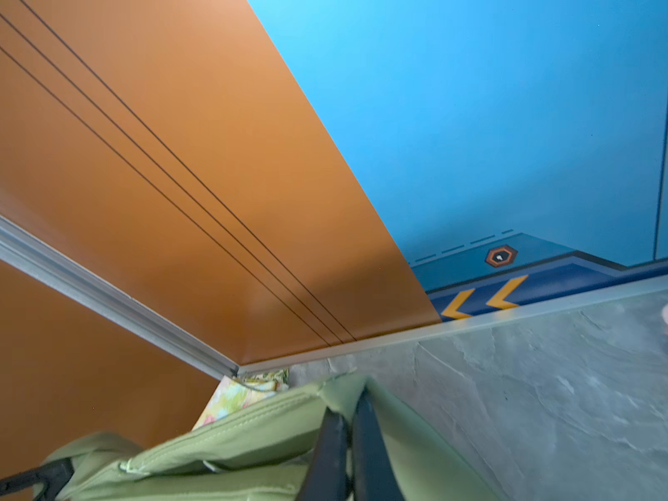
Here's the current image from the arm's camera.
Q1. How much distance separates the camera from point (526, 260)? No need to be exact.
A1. 43 cm, roughly.

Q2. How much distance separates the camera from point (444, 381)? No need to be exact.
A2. 47 cm, roughly.

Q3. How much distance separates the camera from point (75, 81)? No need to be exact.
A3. 36 cm, roughly.

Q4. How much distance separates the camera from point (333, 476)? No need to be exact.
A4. 6 cm, roughly.

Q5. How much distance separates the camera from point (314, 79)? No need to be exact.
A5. 31 cm, roughly.

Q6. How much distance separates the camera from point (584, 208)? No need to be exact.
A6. 36 cm, roughly.

